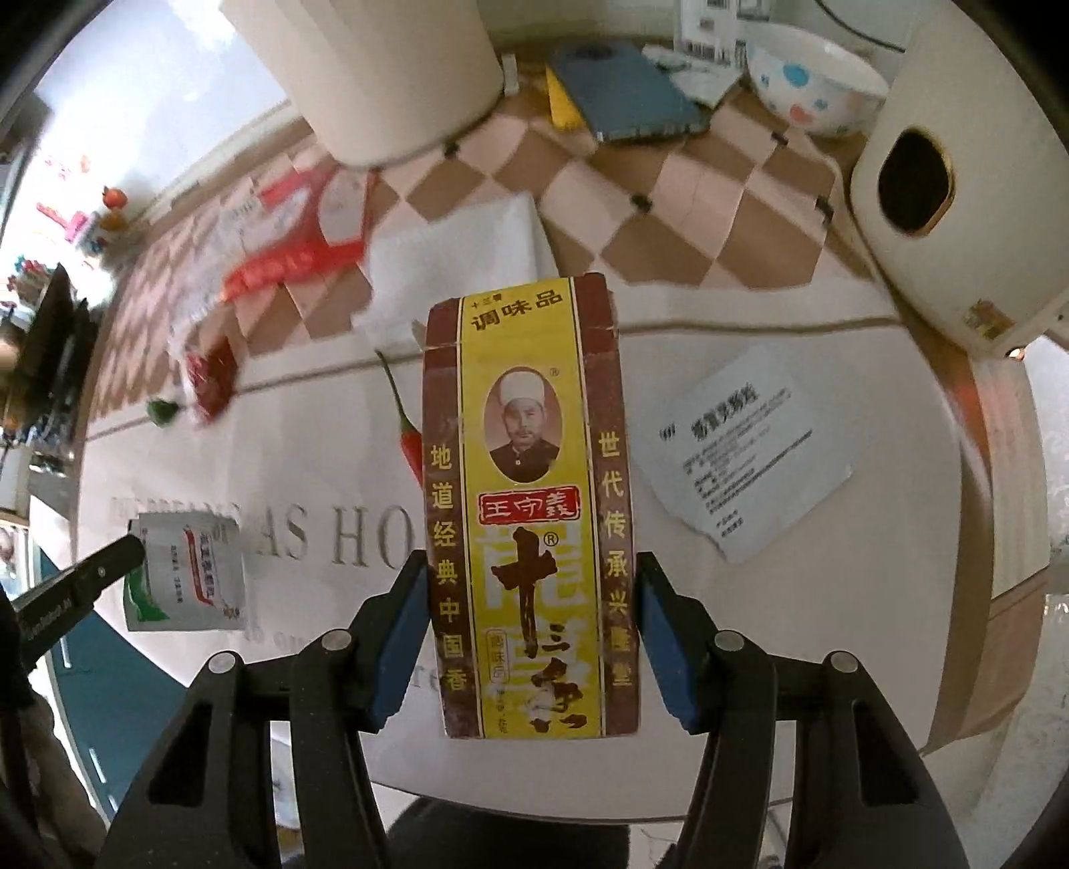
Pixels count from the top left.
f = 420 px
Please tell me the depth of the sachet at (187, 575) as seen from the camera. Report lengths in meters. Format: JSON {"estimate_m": 0.151}
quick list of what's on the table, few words seasoning box, chili pepper, packets, white tissue, bowl, phone-like slab
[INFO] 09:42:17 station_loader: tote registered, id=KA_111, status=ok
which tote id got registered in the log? The log registered tote id KA_111.
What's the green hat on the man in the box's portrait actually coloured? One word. White
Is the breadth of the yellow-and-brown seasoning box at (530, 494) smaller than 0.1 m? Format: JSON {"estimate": true}
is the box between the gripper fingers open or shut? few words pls shut
